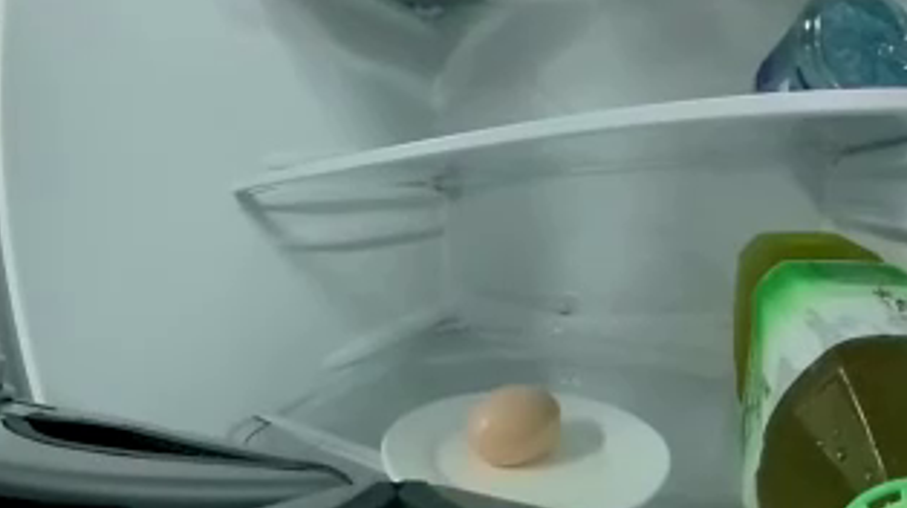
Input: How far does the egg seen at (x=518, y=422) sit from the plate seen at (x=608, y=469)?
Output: Estimated: 5.6 cm.
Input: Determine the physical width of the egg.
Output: It's about 4.7 cm across.
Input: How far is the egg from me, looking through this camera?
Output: The egg sits about 21.0 cm away.
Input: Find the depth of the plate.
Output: 20.6 cm or so.
